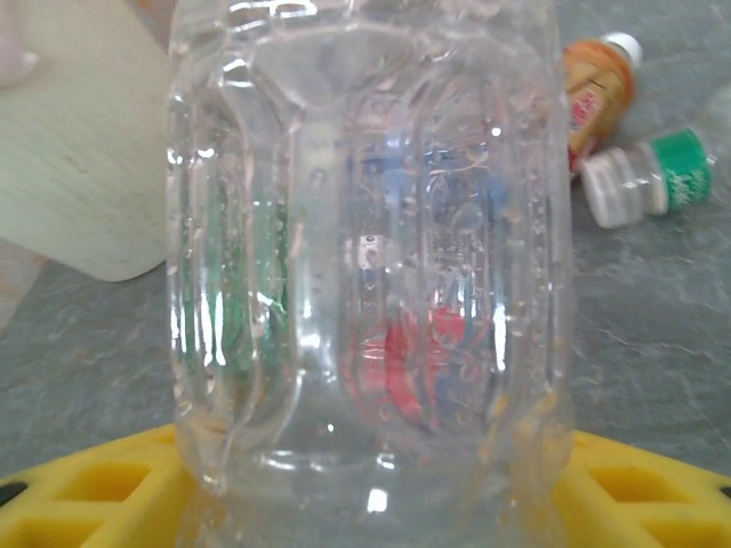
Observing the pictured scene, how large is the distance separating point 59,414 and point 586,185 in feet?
1.50

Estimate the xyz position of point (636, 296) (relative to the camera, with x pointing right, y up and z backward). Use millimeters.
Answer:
(141, -14, -235)

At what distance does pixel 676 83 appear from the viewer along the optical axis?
0.29 meters

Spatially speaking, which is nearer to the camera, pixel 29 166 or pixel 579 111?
pixel 579 111

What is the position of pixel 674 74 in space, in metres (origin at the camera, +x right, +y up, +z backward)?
(0.200, 0.129, -0.291)

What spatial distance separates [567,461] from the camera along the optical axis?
71 mm

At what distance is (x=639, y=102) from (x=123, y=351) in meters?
0.45

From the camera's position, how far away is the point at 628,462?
0.230ft

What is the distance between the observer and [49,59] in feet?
0.98

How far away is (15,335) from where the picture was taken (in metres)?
0.50

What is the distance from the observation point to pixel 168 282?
15.60 inches

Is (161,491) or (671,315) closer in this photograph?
(161,491)

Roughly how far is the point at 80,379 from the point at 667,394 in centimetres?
45.5

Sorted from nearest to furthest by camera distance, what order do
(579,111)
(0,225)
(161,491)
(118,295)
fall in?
(161,491) → (579,111) → (0,225) → (118,295)

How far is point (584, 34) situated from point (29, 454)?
1.905 ft

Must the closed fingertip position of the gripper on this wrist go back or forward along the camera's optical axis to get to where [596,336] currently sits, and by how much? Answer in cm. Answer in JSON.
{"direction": "forward", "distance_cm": 14.0}

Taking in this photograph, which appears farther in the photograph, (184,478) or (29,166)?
(29,166)

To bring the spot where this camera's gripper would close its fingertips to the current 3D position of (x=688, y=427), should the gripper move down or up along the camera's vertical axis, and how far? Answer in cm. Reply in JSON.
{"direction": "down", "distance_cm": 3.5}

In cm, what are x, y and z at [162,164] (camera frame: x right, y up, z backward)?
(-18.0, 9.2, -38.6)

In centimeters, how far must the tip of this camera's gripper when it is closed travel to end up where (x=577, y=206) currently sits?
23.2

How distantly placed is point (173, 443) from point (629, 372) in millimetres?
216

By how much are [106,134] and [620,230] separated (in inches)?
14.45

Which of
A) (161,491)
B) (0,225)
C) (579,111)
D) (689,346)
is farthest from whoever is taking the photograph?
(0,225)

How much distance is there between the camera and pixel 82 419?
378 mm

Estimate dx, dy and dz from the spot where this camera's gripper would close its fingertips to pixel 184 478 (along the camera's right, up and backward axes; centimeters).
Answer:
(-3.0, 0.2, 2.2)

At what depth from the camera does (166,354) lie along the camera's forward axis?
14.57 inches

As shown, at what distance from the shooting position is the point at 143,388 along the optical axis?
0.36 meters
